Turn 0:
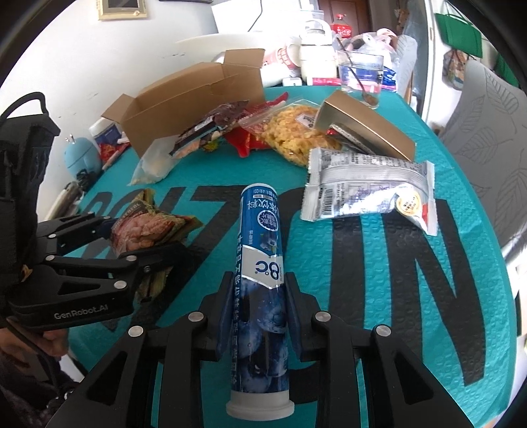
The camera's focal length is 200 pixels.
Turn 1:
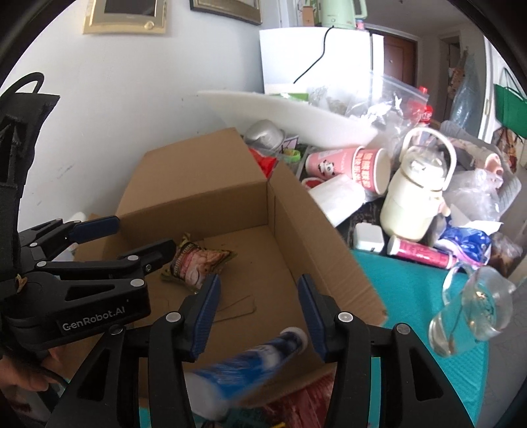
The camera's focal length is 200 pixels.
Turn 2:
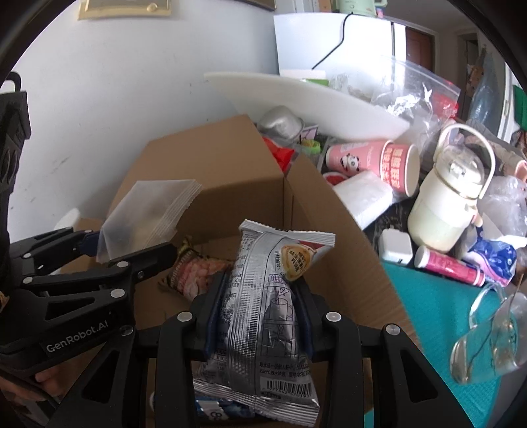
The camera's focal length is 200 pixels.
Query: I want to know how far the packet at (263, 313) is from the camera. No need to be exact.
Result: 8 cm
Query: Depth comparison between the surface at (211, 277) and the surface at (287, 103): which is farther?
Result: the surface at (287, 103)
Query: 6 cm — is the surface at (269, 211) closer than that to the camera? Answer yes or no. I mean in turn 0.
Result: no
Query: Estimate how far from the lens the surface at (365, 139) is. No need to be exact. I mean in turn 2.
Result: 31 cm
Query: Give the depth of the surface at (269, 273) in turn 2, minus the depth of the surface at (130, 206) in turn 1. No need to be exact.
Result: -16 cm
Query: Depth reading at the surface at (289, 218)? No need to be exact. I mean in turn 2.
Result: 24 cm
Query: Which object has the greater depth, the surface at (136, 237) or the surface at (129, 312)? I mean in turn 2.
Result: the surface at (136, 237)
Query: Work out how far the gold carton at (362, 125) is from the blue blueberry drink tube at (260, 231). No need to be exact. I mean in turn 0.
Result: 13 cm
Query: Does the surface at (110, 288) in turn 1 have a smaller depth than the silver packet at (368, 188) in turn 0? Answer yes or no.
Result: yes
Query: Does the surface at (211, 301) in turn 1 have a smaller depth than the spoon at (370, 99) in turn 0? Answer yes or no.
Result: yes
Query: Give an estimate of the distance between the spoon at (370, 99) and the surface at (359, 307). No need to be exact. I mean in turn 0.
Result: 34 cm
